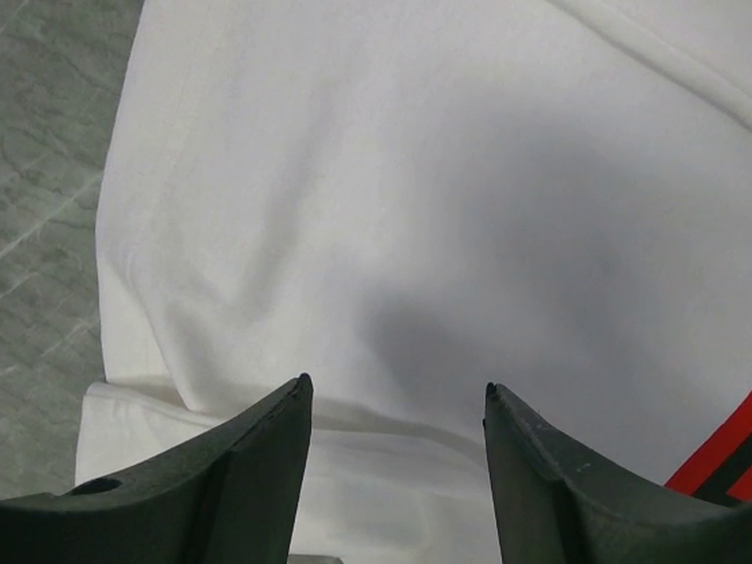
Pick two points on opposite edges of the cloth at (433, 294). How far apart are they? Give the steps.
Physical size ≈ 22.0 cm
Edges: (109, 153), (723, 421)
Size in the image = sqrt((723 - 109)^2 + (421 - 153)^2) = 670 px
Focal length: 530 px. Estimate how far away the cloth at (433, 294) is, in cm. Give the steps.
Distance = focal length * physical size / size in the image = 530 * 22.0 / 670 = 17.4 cm
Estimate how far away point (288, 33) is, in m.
0.155
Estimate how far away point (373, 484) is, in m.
0.201
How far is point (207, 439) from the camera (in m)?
0.099
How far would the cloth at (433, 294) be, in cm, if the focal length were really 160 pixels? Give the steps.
Distance = focal length * physical size / size in the image = 160 * 22.0 / 670 = 5.3 cm
